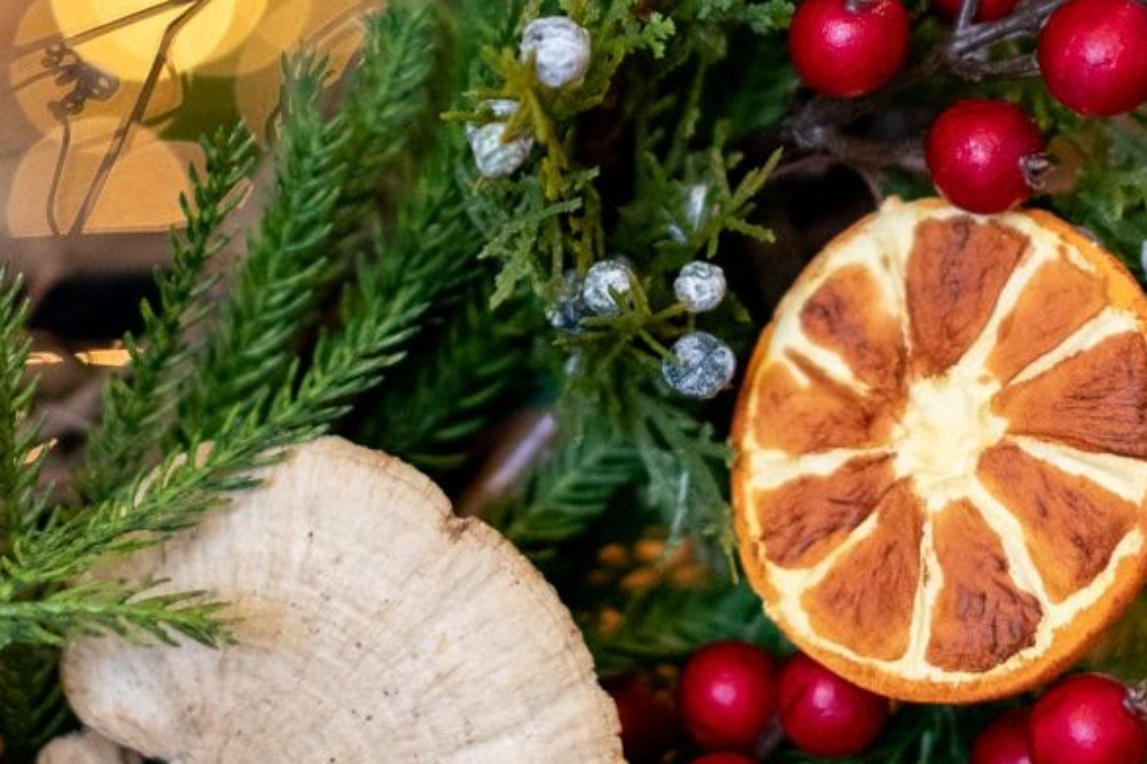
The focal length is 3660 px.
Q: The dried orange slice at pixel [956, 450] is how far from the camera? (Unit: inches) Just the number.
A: 17.1
